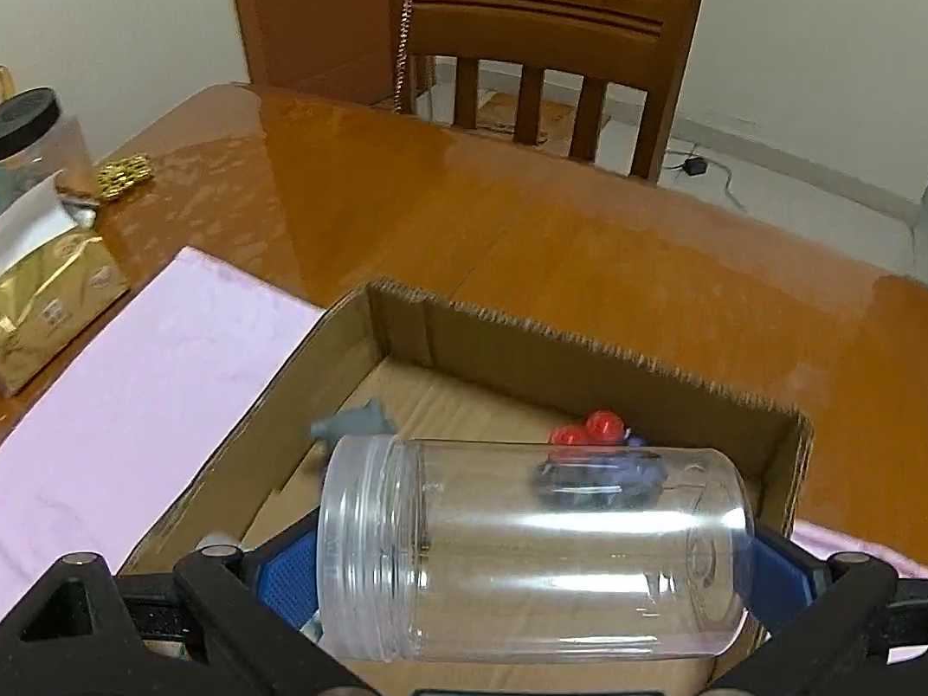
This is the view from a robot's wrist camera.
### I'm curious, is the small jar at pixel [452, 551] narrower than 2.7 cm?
No.

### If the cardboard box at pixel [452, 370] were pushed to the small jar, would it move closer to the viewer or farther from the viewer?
Closer.

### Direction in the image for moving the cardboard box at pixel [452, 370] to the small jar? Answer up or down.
Down.

